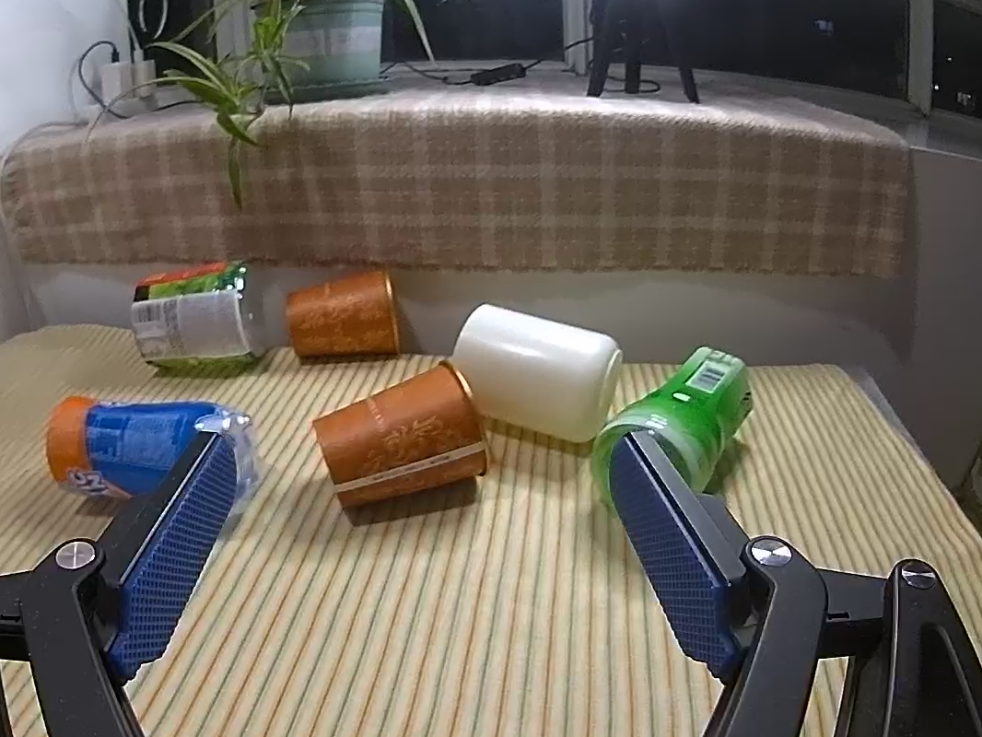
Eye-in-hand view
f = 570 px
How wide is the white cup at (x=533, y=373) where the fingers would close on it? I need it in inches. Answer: ~2.7 inches
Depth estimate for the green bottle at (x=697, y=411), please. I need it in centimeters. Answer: ~27.4 centimeters
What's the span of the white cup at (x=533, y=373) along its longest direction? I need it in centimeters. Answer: ~10.1 centimeters
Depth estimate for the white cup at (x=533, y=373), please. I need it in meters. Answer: ~0.329 meters
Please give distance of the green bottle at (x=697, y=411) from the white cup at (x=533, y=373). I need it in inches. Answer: ~3.9 inches
